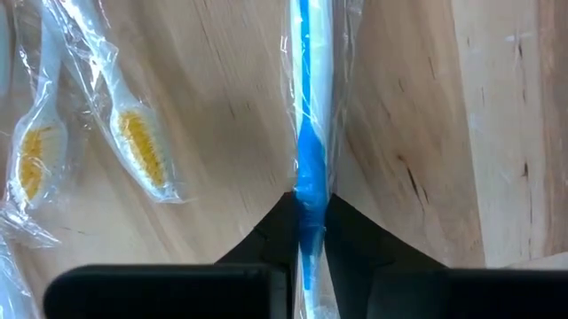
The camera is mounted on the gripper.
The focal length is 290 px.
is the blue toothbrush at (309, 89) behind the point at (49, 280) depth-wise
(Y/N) N
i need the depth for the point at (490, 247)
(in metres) 0.114 m
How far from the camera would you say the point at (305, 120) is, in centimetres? 9.3 cm
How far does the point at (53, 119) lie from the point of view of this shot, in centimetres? 9.5 cm
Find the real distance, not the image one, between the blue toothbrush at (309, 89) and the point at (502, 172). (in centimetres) 7.9 cm
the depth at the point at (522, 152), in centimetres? 10.4 cm
